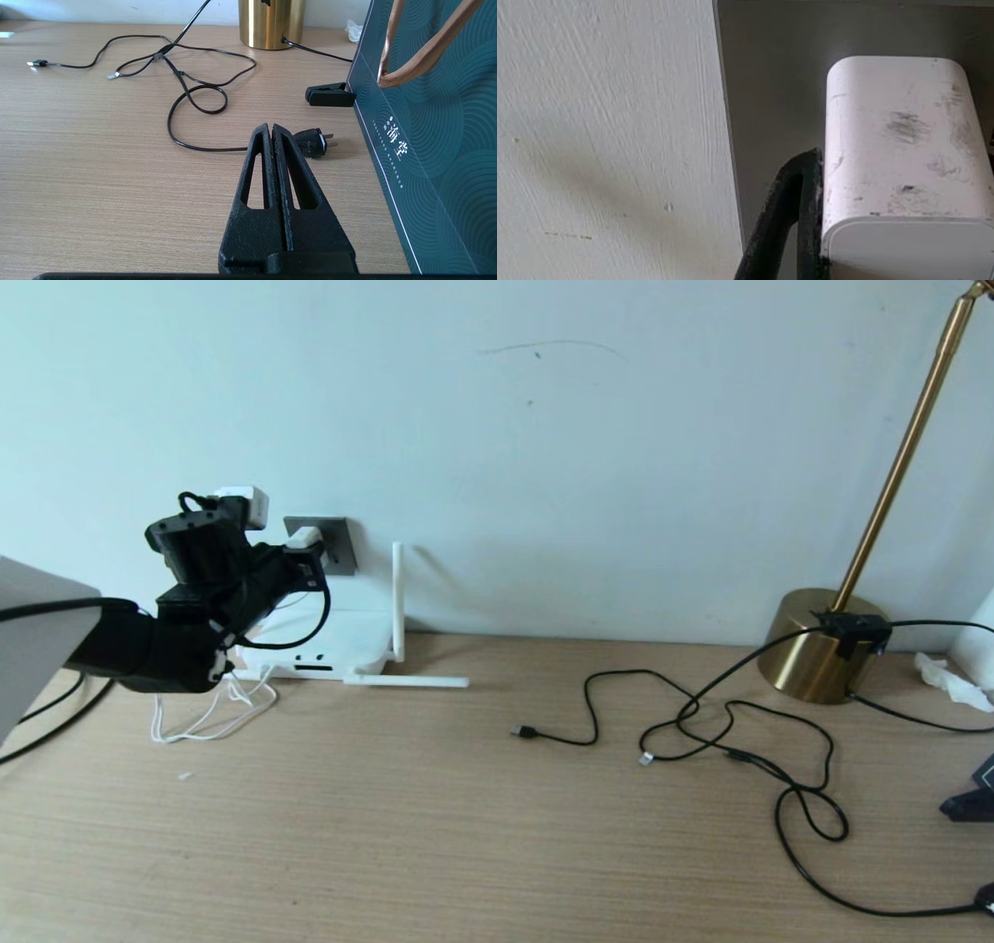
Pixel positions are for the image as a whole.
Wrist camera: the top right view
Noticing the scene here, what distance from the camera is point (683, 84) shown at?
14.1 cm

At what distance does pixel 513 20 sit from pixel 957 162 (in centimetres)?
9.4

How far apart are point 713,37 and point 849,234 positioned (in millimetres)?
58

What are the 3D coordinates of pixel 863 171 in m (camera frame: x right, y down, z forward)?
(0.019, 0.005, 0.098)

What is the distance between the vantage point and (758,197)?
0.484ft

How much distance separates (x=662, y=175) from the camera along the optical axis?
159 millimetres

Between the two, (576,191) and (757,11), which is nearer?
(757,11)

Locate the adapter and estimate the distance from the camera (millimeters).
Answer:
(911, 152), 100 millimeters

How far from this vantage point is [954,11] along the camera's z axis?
11.2cm

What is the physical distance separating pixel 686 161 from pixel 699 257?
3.6 cm

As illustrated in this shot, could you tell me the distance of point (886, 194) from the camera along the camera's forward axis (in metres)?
0.094

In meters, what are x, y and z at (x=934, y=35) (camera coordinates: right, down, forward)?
(0.036, -0.020, 0.116)

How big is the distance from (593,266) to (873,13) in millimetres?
116

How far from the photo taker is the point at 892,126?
4.14 inches

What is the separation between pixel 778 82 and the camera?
0.413 ft

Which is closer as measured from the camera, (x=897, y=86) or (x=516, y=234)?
(x=897, y=86)

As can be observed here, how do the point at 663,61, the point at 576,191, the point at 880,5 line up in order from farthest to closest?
the point at 576,191 → the point at 663,61 → the point at 880,5

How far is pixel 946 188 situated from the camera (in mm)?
93
